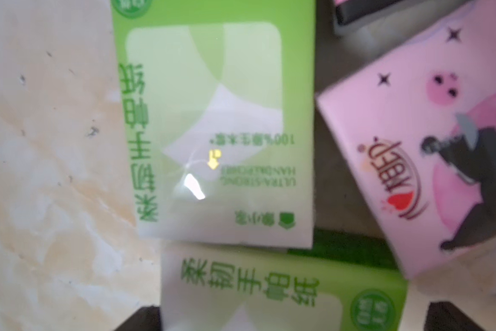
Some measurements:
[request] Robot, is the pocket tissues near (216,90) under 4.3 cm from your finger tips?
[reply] nope
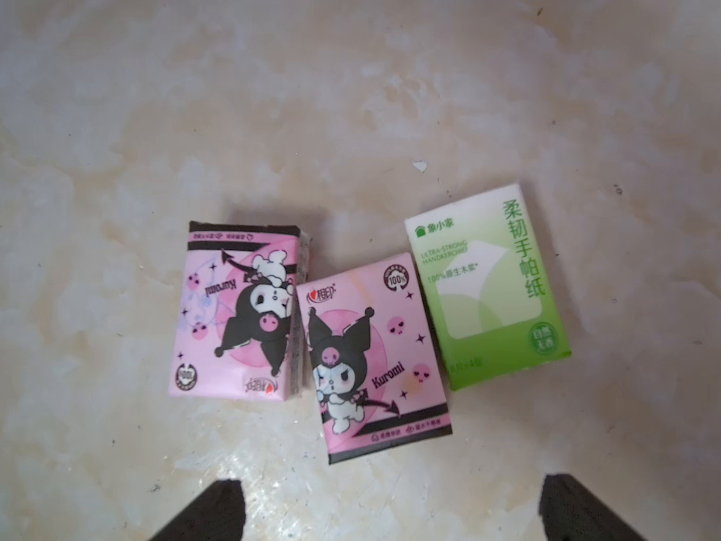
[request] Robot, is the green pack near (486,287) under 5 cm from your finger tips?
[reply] nope
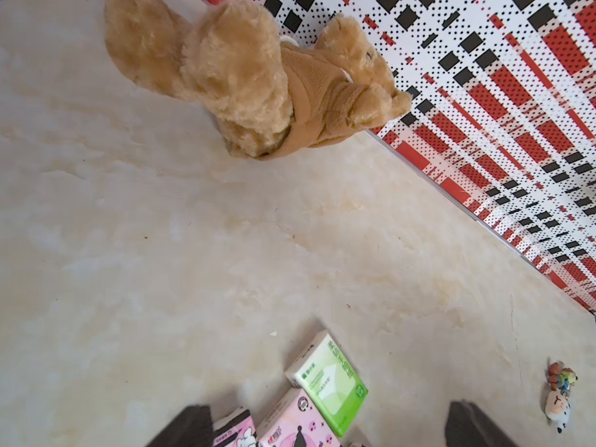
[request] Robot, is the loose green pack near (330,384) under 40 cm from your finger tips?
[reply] yep
